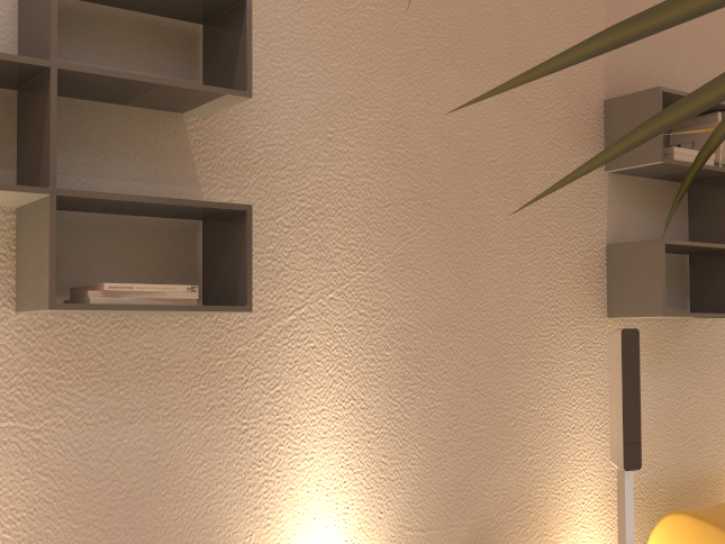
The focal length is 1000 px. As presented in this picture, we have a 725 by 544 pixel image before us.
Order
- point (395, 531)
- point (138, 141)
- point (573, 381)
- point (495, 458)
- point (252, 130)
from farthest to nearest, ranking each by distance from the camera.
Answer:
point (573, 381)
point (495, 458)
point (395, 531)
point (252, 130)
point (138, 141)

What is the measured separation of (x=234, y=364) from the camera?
2696mm

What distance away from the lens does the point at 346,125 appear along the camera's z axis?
2.95 metres

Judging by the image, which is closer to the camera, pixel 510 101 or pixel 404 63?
pixel 404 63

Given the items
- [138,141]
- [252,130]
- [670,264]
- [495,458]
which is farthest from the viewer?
[670,264]

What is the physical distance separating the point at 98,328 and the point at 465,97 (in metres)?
1.41

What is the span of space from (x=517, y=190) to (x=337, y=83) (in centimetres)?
76

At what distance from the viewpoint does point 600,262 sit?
3535 millimetres

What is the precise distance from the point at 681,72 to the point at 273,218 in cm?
194

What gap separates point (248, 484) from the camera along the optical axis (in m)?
2.70

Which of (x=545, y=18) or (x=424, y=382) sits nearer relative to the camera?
(x=424, y=382)

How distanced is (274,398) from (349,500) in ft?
1.28

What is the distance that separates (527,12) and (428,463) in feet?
5.10

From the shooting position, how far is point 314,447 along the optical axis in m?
2.82

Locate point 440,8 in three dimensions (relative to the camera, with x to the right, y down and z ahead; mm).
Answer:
(247, -837, 3177)

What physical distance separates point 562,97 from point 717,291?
0.97 metres

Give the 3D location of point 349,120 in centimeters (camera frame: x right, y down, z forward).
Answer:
(-4, -45, 295)

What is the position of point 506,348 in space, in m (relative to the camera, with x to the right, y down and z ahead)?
(0.47, 0.25, 3.26)

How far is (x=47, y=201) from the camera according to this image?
2201mm

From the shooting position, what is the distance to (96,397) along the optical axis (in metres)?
2.48

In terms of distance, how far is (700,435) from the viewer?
380 centimetres

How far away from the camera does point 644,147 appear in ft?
11.2

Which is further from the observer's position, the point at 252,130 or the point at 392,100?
the point at 392,100
